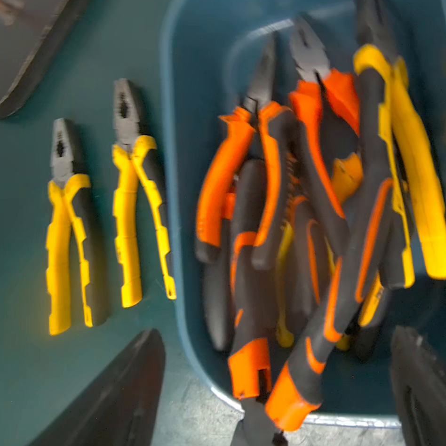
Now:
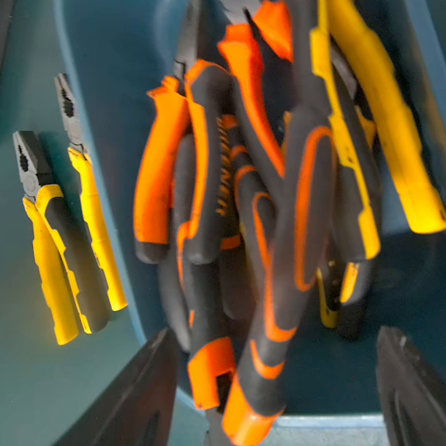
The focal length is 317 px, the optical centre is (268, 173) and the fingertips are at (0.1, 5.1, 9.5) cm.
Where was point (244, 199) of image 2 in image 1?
[298, 222]
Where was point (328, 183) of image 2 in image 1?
[386, 221]
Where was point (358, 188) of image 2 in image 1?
[403, 230]
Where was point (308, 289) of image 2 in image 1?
[362, 300]
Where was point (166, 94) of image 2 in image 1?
[238, 122]
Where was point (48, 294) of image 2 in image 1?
[52, 280]
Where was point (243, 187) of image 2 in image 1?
[298, 213]
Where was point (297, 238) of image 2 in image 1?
[364, 258]
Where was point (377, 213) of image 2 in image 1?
[412, 253]
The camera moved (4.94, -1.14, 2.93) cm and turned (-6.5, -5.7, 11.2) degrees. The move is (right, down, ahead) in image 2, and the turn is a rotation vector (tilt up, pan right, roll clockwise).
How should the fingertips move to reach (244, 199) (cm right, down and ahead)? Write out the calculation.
Match in image 1: (298, 222)
Lens distortion: small
With the camera's turn undone = (298, 222) rotated by (6.5, 5.7, -11.2) degrees = (335, 176)
Shift in x = 335 - 244 = 91 px
Pixels from centre = 335 - 268 = 67 px
Depth = (focal length × move right - pixels from centre × move ahead) / shift = (317 × 4.94 - 67 × 2.93) / 91 = (1565.98 - 196.31) / 91 = 1369.67 / 91 = 15.1 cm
Right of the camera = (x - centre x) × depth / focal length = (244 - 268) × 15.1 / 317 = -1.1 cm
Down from the camera = (y - centre y) × depth / focal length = (199 - 173) × 15.1 / 317 = 1.2 cm
Offset = (right, down, depth) - fingertips = (-1.1, 1.2, 15.1) - (0.1, 5.1, 9.5) = (-1.2, -3.9, 5.6) cm
Between the fingers? no
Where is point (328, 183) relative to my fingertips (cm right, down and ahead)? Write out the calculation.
Match in image 1: (386, 221)
Lens distortion: small
With the camera's turn undone = (386, 221) rotated by (6.5, 5.7, -11.2) degrees = (426, 158)
Shift in x = 426 - 328 = 98 px
Pixels from centre = 426 - 268 = 158 px
Depth = (focal length × move right - pixels from centre × move ahead) / shift = (317 × 4.94 - 158 × 2.93) / 98 = (1565.98 - 462.94) / 98 = 1103.04 / 98 = 11.3 cm
Right of the camera = (x - centre x) × depth / focal length = (328 - 268) × 11.3 / 317 = 2.1 cm
Down from the camera = (y - centre y) × depth / focal length = (183 - 173) × 11.3 / 317 = 0.4 cm
Offset = (right, down, depth) - fingertips = (2.1, 0.4, 11.3) - (0.1, 5.1, 9.5) = (2.0, -4.7, 1.8) cm
Between the fingers? no
